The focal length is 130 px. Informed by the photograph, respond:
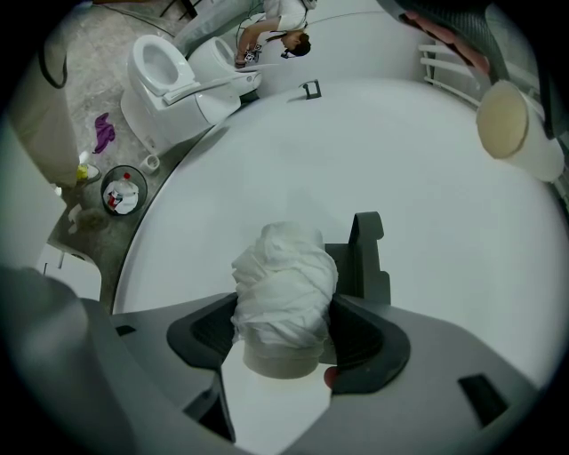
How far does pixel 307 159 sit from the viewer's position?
0.961 feet

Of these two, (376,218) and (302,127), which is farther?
(302,127)

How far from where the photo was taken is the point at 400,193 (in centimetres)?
19.1

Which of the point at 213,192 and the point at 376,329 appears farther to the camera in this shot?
the point at 213,192

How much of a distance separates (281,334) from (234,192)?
0.296 m

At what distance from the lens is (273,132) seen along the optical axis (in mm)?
390

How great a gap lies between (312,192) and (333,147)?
0.156 meters

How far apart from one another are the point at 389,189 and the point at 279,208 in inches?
8.15

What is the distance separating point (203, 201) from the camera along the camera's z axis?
326mm

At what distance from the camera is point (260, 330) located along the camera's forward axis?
0.080m

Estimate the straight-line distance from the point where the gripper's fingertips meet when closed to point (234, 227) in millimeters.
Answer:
185

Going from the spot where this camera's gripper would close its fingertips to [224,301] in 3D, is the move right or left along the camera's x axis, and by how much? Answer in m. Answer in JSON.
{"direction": "left", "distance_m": 0.037}

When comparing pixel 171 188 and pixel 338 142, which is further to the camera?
pixel 171 188

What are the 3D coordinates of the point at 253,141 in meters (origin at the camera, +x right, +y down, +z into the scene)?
(-0.099, -0.278, 0.390)

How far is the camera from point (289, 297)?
0.085m

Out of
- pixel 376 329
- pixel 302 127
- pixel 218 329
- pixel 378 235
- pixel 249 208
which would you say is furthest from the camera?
pixel 302 127

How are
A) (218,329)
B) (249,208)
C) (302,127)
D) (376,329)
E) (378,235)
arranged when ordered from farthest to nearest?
1. (302,127)
2. (249,208)
3. (378,235)
4. (218,329)
5. (376,329)

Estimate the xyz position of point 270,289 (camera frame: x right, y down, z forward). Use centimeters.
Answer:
(-0.9, 4.3, 8.6)

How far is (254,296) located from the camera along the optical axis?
88 mm

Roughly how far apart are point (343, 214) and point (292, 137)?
0.291 m

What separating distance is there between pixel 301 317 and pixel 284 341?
0.073 feet

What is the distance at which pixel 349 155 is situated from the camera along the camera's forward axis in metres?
0.265

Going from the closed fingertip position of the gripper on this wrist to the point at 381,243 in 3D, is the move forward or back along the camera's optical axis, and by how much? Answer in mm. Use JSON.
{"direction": "forward", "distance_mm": 63}

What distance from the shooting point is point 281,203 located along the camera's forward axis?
9.98 inches

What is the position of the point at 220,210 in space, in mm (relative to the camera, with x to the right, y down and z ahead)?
(-148, -38, 291)

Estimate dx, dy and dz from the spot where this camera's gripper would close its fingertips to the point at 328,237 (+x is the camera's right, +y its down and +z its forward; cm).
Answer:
(7.5, -3.6, 9.4)

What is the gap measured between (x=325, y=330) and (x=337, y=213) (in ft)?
0.560
